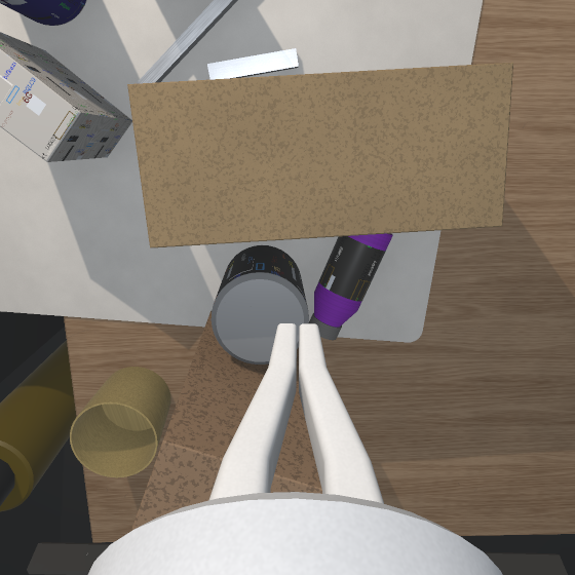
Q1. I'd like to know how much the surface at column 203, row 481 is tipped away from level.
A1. 0 deg

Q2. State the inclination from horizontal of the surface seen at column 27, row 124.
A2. 0 deg

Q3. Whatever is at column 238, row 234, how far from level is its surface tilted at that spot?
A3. 0 deg

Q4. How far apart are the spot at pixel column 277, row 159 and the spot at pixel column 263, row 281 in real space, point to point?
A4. 10 centimeters

